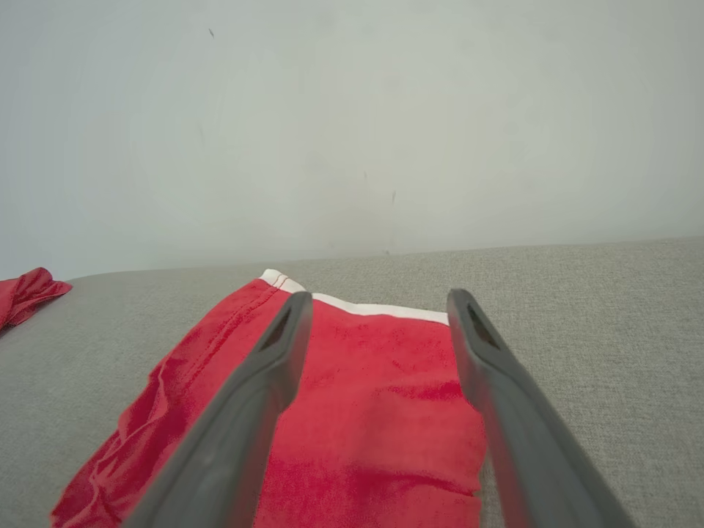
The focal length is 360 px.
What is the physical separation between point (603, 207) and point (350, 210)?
13.39 inches

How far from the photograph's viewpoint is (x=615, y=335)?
200 mm

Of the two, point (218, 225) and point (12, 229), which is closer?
point (218, 225)

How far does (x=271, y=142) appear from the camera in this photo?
51.9 cm

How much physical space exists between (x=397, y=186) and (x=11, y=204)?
82.1cm

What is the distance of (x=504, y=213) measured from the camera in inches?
18.35

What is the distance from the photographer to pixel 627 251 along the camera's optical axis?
0.274 metres

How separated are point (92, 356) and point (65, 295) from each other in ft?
0.741

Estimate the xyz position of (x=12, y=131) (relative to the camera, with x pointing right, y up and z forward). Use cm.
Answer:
(-59.7, 23.4, 67.1)

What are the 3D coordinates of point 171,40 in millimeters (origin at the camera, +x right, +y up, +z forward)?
(-232, 288, 481)

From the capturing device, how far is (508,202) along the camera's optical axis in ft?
1.498

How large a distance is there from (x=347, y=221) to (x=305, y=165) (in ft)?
0.332

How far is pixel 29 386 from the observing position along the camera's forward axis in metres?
0.322

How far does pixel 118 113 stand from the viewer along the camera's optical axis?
0.574m

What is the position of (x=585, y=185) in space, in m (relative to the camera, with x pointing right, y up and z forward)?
(0.285, 0.096, 0.411)

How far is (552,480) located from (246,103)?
536 mm

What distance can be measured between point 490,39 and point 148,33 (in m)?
0.432

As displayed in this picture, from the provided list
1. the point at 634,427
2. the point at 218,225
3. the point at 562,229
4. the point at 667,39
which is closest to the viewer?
the point at 634,427

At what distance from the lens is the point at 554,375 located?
190 millimetres

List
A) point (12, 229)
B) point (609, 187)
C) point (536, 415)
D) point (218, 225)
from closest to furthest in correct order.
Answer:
1. point (536, 415)
2. point (609, 187)
3. point (218, 225)
4. point (12, 229)

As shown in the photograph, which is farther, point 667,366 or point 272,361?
point 667,366

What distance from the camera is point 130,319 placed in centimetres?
37.8

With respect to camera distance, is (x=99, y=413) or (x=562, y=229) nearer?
(x=99, y=413)
